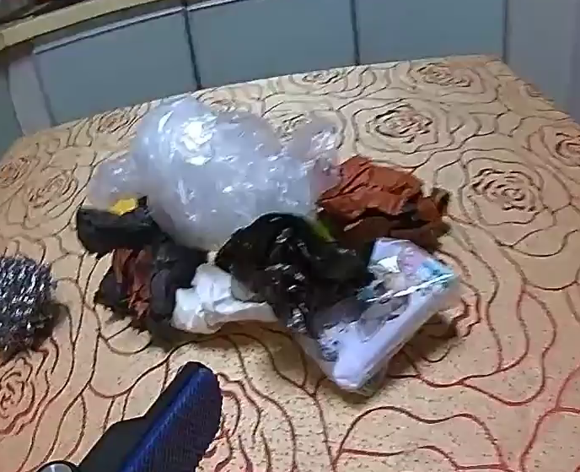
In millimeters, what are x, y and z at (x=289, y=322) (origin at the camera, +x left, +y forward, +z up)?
(1, 222, -37)

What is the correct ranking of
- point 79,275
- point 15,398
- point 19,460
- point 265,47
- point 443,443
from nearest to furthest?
point 443,443, point 19,460, point 15,398, point 79,275, point 265,47

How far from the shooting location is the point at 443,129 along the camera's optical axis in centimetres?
44.6

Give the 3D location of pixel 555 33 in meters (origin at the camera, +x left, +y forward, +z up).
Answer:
(-0.540, 0.931, 0.434)

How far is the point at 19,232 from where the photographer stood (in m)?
0.438

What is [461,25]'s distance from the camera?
110.8 cm

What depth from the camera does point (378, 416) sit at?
22.8cm

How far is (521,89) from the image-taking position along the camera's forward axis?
50.0cm

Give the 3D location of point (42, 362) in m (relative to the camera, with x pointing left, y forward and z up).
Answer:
(0.162, 0.299, -0.078)

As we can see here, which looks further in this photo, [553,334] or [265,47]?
[265,47]

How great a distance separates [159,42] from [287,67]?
293 millimetres

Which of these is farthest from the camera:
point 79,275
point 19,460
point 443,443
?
point 79,275

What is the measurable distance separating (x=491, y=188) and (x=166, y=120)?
236 millimetres

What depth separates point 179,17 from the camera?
3.376 ft

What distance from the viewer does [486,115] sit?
0.458m

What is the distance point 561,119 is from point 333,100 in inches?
9.36

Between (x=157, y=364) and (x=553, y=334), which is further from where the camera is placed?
(x=157, y=364)

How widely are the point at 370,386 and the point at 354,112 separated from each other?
1.082 ft

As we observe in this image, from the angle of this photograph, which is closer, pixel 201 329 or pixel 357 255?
pixel 357 255

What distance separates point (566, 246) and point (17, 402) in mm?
355

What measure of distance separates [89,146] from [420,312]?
468 millimetres

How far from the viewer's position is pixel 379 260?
10.08 inches

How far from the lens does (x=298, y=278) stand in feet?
0.721
